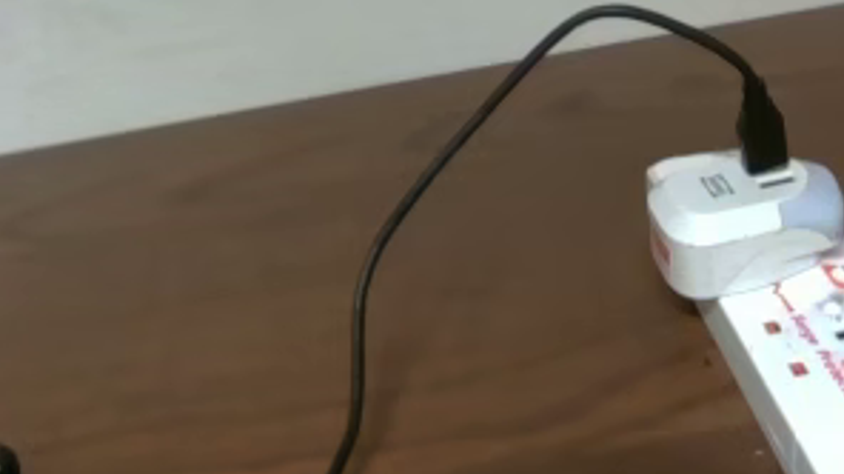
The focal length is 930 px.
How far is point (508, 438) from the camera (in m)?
0.333
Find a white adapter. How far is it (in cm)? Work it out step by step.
Pixel: (739, 227)
Endpoints: (650, 232), (843, 211)
Span in the image = sqrt((843 - 650)^2 + (232 - 211)^2) = 194 px
True span ≈ 7.1 cm
Distance = focal length * true span / span in the image = 930 * 7.1 / 194 = 34.0 cm
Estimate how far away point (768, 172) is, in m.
0.342
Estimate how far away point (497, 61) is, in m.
0.622
